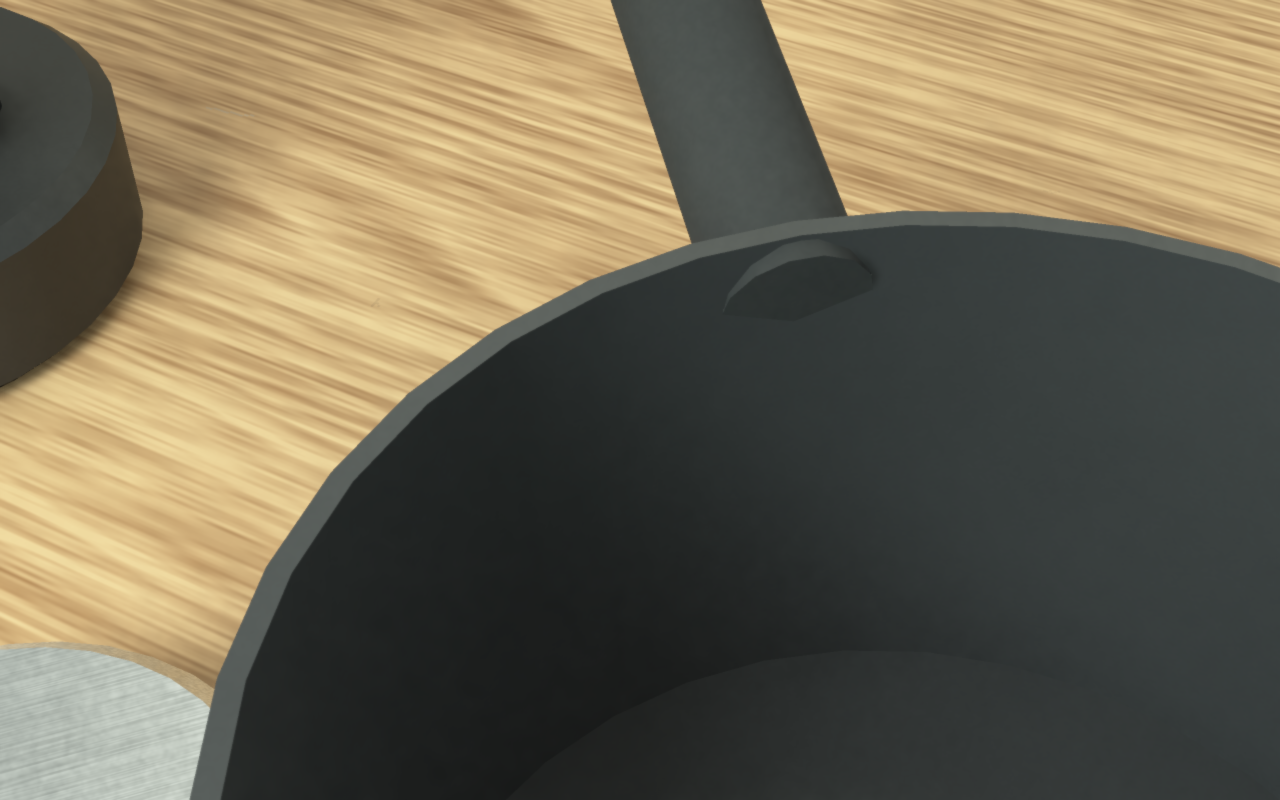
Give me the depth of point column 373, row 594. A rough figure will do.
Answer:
Roughly 21 cm.
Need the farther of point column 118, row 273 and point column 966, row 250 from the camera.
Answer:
Point column 118, row 273.
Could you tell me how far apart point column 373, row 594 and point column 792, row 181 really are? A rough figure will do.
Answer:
Roughly 8 cm.
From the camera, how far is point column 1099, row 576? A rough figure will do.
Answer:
Roughly 27 cm.
